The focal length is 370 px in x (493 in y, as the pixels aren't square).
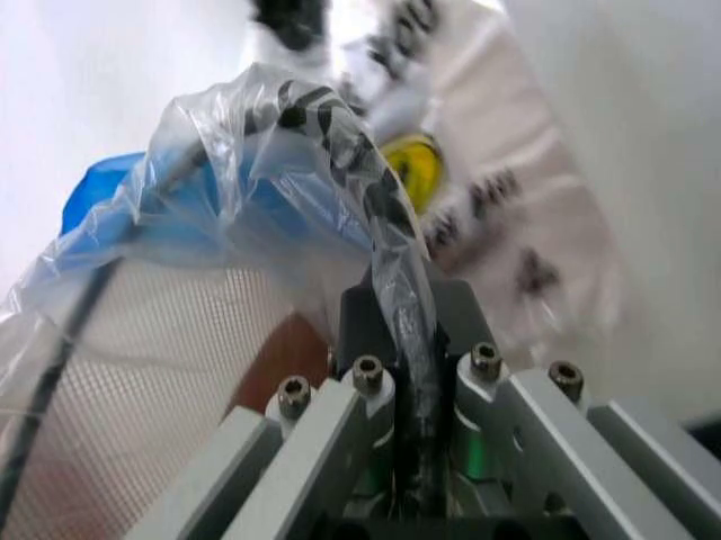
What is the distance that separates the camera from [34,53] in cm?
51.4

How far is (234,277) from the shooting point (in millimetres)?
189

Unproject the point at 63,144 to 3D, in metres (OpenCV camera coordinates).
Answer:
(-0.439, -0.144, 0.545)

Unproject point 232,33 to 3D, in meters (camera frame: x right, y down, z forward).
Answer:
(-0.142, -0.206, 0.419)

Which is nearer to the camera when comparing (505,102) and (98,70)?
(505,102)

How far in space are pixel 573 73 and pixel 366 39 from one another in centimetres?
19.3

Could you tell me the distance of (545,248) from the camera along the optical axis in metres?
0.33

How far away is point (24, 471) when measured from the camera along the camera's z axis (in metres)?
0.17

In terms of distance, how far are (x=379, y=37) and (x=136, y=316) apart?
275 millimetres

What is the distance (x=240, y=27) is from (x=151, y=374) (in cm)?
33.2

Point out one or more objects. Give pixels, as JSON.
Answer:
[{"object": "bag", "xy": [398, 281]}]

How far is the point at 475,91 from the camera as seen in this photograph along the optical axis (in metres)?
0.30

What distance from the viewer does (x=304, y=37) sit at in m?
0.37

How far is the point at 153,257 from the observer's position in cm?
19.0

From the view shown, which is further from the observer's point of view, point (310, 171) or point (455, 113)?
point (455, 113)

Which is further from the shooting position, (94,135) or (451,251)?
(94,135)

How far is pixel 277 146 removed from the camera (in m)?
0.14

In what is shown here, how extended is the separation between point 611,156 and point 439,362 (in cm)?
33.7
